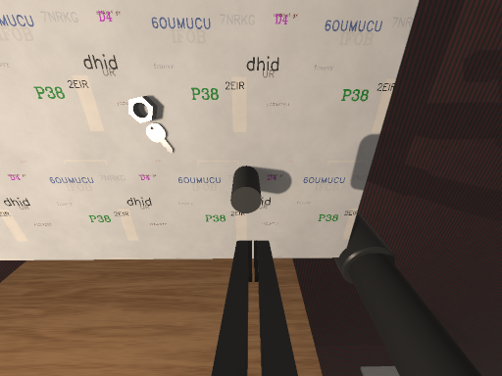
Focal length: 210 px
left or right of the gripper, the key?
Left.

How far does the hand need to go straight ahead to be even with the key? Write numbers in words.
Eighteen centimetres.

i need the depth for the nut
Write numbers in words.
Twenty-four centimetres.

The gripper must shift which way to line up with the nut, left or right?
Left.

